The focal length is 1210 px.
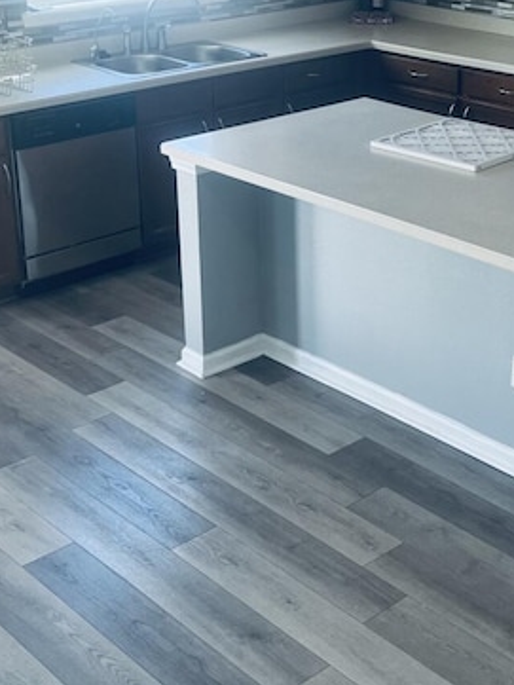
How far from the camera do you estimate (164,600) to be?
3.37 meters

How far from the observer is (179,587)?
3.42 meters

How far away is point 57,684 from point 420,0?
15.2ft

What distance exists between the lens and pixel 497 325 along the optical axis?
3.73 m

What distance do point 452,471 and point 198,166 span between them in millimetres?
1344

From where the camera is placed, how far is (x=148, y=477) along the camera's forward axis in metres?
3.93

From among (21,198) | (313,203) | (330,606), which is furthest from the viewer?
(21,198)

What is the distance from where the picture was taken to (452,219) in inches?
133

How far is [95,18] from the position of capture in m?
5.64

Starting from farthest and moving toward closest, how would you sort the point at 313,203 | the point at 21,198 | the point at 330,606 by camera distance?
the point at 21,198 > the point at 313,203 > the point at 330,606

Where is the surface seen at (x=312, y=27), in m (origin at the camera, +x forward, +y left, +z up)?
(6.42, -0.29, 1.70)

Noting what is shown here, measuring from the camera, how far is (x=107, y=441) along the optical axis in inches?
164

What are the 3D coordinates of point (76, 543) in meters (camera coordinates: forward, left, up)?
(3.63, 0.51, -0.56)

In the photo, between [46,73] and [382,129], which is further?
[46,73]

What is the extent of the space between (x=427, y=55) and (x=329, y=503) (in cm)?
280

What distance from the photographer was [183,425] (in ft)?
13.9

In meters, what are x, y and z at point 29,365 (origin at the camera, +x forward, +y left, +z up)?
(4.72, 0.85, -0.08)

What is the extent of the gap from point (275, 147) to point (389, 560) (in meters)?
1.47

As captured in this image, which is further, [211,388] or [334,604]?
[211,388]

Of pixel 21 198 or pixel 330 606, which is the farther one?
pixel 21 198

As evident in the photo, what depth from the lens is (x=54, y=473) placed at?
3987 millimetres

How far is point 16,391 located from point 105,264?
44.2 inches

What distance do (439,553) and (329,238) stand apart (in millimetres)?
1259
